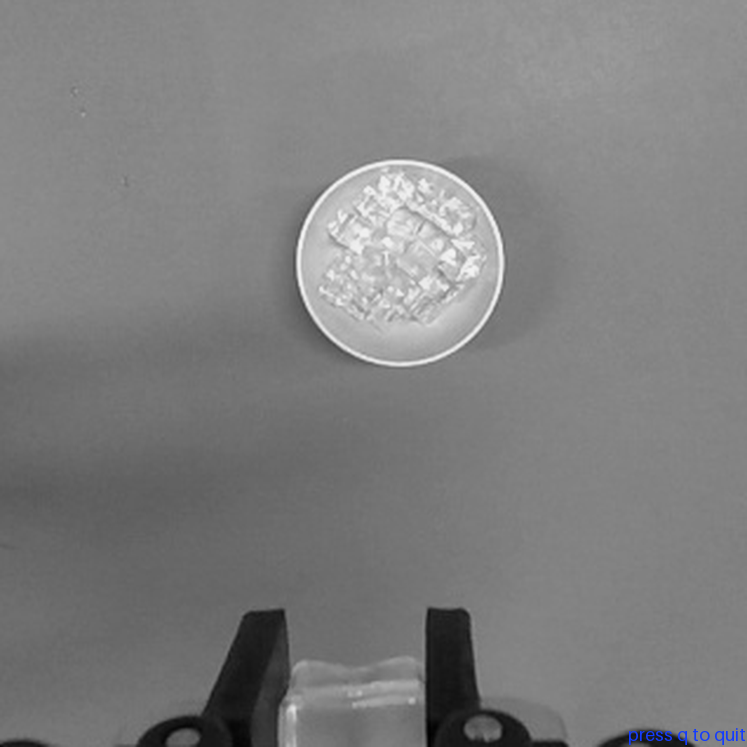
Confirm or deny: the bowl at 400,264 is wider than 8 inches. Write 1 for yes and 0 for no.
0

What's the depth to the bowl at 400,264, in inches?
Its depth is about 24.2 inches.

